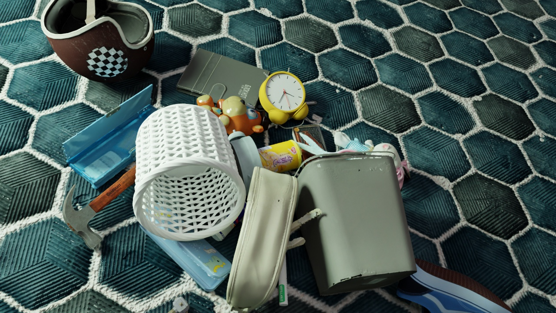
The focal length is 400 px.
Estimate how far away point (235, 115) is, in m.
0.881
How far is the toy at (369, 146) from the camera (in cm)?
92.6
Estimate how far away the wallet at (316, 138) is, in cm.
96.1
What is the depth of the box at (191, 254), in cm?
75.8
